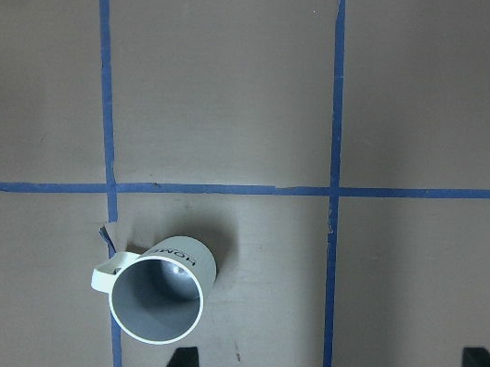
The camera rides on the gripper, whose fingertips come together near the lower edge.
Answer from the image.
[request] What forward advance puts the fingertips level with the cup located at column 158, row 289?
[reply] 30.7 cm in the pointing direction.
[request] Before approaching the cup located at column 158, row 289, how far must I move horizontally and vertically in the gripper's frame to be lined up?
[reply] In the tool frame, pointing the fingers straight at the cup located at column 158, row 289 calls for a shift of 16.5 cm left and 7.3 cm down.
